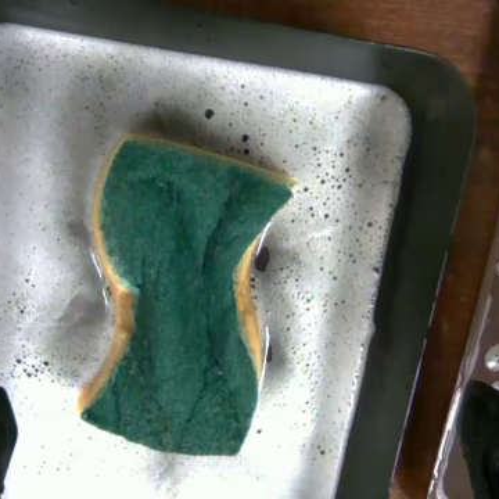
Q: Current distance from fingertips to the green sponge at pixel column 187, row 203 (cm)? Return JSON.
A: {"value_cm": 8.1}
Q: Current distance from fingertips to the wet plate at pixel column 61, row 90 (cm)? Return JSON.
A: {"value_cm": 13.7}
